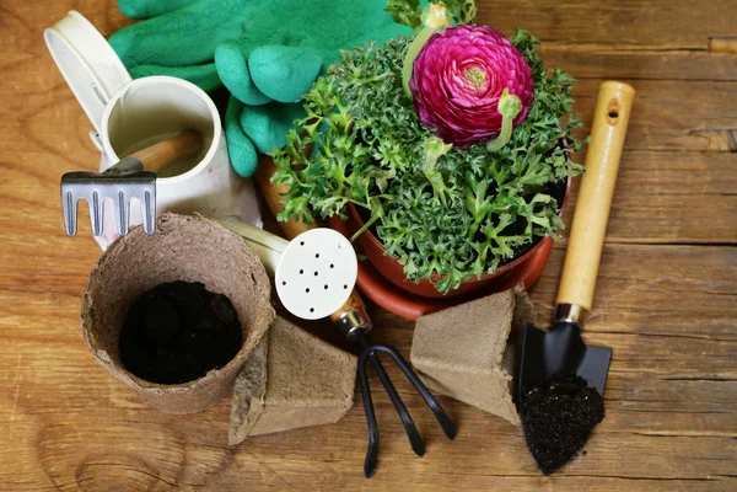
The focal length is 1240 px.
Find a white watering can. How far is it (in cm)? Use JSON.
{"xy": [150, 126], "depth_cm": 62.7}
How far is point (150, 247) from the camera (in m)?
0.60
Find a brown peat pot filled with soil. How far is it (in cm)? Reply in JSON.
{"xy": [177, 281], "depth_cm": 63.3}
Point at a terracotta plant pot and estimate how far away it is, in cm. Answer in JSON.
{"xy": [426, 284], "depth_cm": 61.4}
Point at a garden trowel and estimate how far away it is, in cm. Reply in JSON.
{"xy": [582, 256], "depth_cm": 63.9}
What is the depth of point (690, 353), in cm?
65.0
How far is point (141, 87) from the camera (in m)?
0.59
